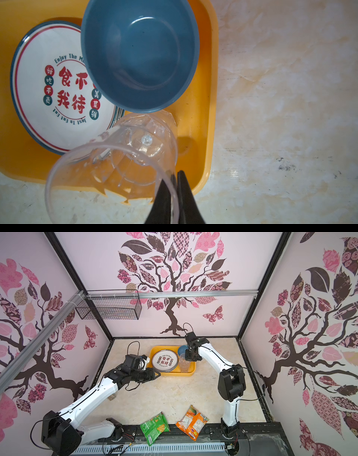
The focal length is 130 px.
**Question:** What's the left-right separation from the fingertips to the blue bowl located at column 139, row 58? (Unit: centimetres) Leave out the unit. Count right as positive.
**Answer:** -4.1

**Question:** wrist camera vertical offset from the gripper's centerline to the blue bowl located at column 139, row 58
(Unit: centimetres) Leave out the unit. Count down as positive.
**Answer:** -6.8

**Question:** At what distance from the camera does the blue bowl located at column 139, row 58 appear? (Unit: centimetres) Leave out the unit.
**Answer:** 15.7

